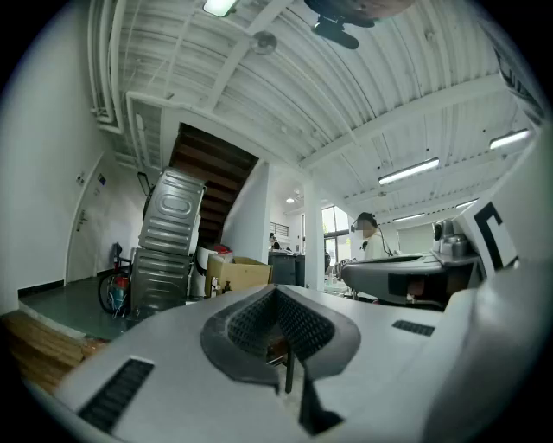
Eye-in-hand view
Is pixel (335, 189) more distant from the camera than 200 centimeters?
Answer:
Yes.
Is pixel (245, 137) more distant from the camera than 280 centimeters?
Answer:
No.
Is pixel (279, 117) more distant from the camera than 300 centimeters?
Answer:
No.
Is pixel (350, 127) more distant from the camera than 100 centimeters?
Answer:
Yes.
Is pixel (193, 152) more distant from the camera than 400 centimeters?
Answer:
No.
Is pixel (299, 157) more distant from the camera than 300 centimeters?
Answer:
No.
